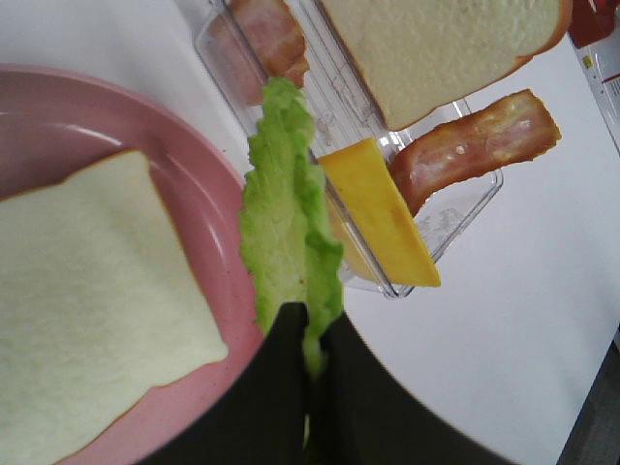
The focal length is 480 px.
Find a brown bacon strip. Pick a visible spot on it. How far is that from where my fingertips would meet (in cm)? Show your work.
Where the fingertips would meet: pixel (307, 336), depth ≈ 12.1 cm
Brown bacon strip: pixel (515, 130), depth ≈ 31.4 cm
Ahead = object depth − fingertip depth = 31.4 − 12.1 = 19.3 cm
Right of the fingertips ≈ 13.5 cm
Down from the fingertips ≈ -8.5 cm
Straight-line distance = √(ahead² + right² + down²) = √(19.3² + 13.5² + (-8.5)²) = 25.0 cm
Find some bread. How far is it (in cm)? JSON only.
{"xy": [422, 53], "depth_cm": 29.6}
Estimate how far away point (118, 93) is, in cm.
21.4
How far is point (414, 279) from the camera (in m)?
0.239
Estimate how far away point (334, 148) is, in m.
0.313
